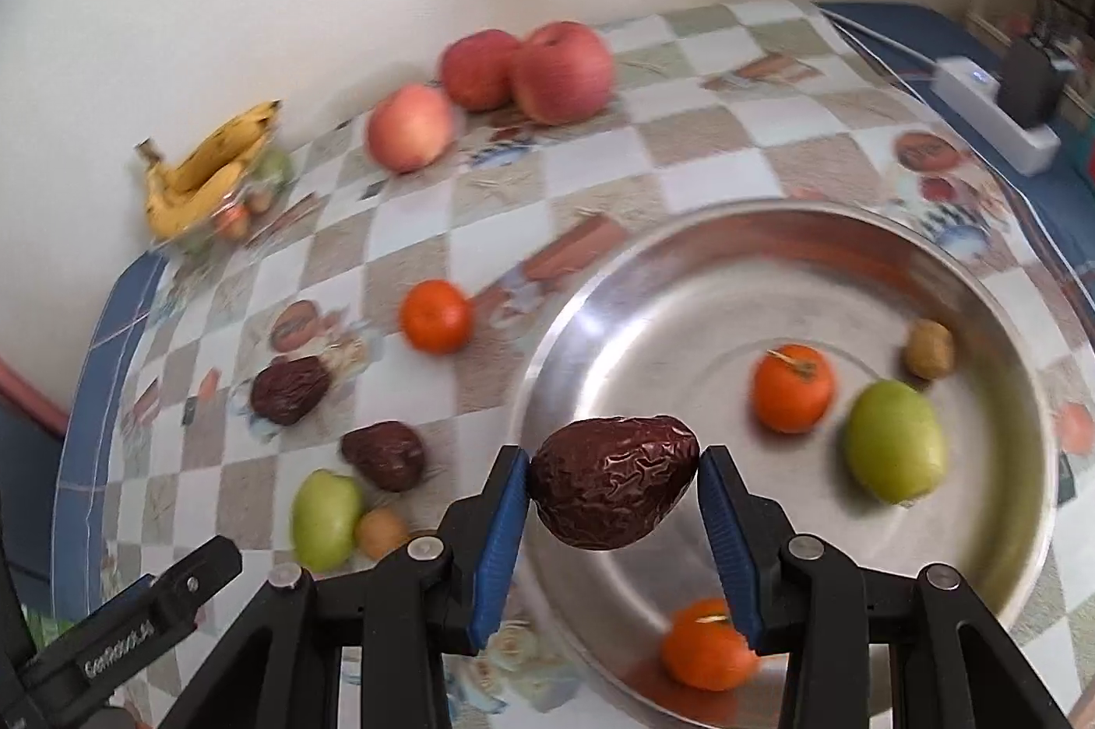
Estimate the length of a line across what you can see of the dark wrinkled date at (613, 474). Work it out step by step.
Physical size ≈ 3.3 cm
Opposite edges: (611, 418), (616, 548)
Size in the image = √((616 - 611)² + (548 - 418)²) = 130 px
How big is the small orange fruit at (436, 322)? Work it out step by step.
Physical size ≈ 3.8 cm
Opposite edges: (436, 279), (436, 354)
Size in the image = 354 - 279 = 75 px
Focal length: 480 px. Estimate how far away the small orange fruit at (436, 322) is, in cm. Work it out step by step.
Distance = focal length · physical size / size in the image = 480 · 3.8 / 75 = 24.3 cm
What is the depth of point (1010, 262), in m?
0.204
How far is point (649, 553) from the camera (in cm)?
17.9
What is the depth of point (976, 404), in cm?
16.9
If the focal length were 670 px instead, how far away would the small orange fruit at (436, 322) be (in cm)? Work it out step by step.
Distance = focal length · physical size / size in the image = 670 · 3.8 / 75 = 33.9 cm
